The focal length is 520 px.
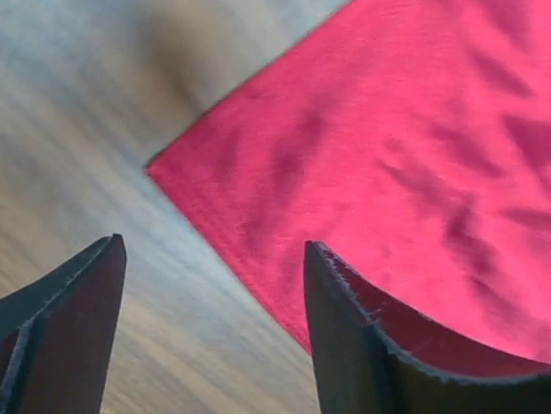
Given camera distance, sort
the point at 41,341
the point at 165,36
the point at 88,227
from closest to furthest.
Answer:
the point at 41,341 → the point at 165,36 → the point at 88,227

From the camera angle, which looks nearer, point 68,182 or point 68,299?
point 68,299

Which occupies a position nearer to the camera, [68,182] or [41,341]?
[41,341]

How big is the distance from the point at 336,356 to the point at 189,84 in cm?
11.6

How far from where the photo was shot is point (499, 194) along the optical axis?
0.740 ft

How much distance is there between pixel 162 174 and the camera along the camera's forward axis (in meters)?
0.197

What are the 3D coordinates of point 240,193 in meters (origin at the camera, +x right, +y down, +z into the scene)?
(-0.014, -0.006, 0.206)

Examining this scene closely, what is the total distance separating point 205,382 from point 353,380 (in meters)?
0.170

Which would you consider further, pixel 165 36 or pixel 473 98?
pixel 473 98

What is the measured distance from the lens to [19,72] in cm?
17.2

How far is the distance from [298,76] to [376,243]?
0.267ft

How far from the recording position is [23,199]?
7.58 inches

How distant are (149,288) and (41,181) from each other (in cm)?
6.3

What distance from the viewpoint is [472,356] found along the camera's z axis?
2.97 inches

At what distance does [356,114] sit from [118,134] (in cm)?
9.0

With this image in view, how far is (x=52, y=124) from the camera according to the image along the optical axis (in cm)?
18.2

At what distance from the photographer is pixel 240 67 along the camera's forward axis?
184 mm

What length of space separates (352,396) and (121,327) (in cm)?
15.6

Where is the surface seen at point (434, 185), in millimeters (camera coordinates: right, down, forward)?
(66, -9, 219)

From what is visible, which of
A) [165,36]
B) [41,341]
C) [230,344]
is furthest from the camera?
[230,344]

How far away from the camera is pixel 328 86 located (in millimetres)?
193

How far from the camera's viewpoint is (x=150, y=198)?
0.201m

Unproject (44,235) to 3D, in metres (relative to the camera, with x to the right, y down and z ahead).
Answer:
(-0.092, 0.011, 0.200)
